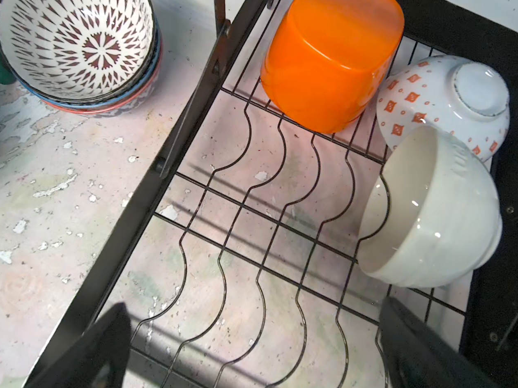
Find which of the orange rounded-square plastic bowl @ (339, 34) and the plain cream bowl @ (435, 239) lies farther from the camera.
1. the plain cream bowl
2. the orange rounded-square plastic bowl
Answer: 2
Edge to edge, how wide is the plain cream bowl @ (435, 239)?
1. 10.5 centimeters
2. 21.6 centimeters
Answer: 1
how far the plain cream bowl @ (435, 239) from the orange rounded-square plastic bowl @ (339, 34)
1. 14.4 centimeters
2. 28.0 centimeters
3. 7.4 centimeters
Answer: 1
